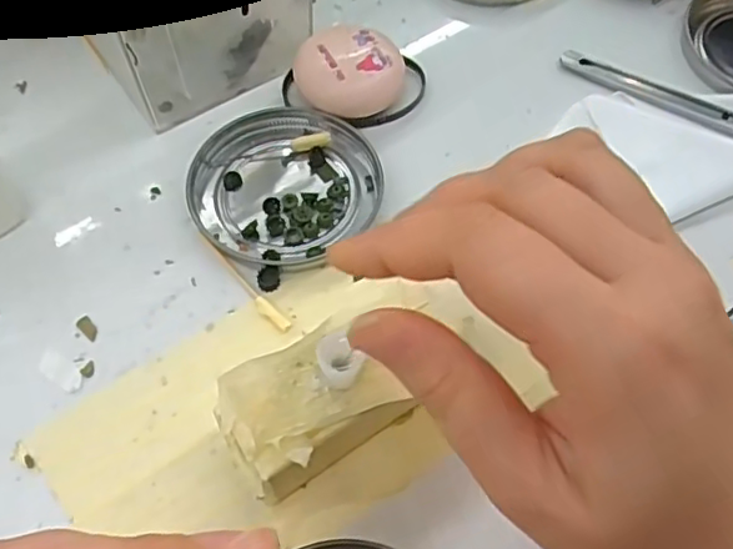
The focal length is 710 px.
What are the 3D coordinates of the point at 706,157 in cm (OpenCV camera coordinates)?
(14.7, -5.1, 30.8)

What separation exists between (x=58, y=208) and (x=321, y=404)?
6.08 inches

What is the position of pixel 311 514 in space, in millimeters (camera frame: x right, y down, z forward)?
(-18, 80, 238)

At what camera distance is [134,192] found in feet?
1.00

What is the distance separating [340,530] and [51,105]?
23.4cm

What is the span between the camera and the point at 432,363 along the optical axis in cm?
16.6

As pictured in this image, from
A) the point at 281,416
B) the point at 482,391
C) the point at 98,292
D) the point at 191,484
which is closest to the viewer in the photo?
the point at 482,391

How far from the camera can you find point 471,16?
14.07 inches

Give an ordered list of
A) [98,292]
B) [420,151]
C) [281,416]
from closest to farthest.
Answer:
[281,416], [98,292], [420,151]

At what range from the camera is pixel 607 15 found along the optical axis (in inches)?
14.21

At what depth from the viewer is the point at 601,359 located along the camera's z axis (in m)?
0.14

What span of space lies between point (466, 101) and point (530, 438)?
0.671 feet

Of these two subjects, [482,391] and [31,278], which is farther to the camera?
[31,278]

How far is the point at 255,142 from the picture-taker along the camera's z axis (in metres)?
0.32

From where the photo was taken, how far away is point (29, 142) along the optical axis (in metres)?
0.32

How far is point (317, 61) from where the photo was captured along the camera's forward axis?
0.31 meters

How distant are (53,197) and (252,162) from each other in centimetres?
8.6

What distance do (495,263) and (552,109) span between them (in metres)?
0.20

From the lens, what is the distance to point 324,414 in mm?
223

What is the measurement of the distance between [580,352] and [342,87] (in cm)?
19.6

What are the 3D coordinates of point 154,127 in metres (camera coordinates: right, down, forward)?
(-0.095, -0.066, 0.318)

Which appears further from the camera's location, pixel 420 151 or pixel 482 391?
pixel 420 151

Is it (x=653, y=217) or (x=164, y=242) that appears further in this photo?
(x=164, y=242)
